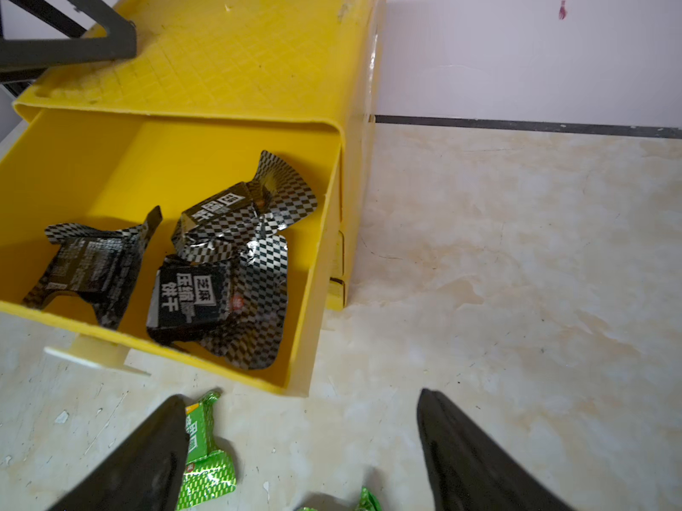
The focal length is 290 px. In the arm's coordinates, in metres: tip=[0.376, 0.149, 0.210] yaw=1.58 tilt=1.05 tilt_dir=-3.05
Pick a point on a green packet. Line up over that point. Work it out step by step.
Green packet: pixel (209, 480)
Going straight down, the gripper lands at: (337, 433)
Error right in the picture ≈ -0.109 m
Error up in the picture ≈ -0.033 m
Picture right, in the arm's axes = (cos(yaw), sin(yaw)) = (cos(1.58), sin(1.58)) = (-0.009, 1.000)
Picture up, in the arm's axes = (-sin(yaw), cos(yaw)) = (-1.000, -0.009)
Move = error right * picture right + error up * picture up = -0.109 * (-0.009, 1.000) + (-0.033) * (-1.000, -0.009) = (0.034, -0.109) m
Target = tip + move = (0.376, 0.149) + (0.034, -0.109) = (0.410, 0.040) m
Length of the move = sqrt(0.034^2 + (-0.109)^2) = 0.114 m
Lined up before the move (within 0.02 m)? 0.114 >= 0.02, so no
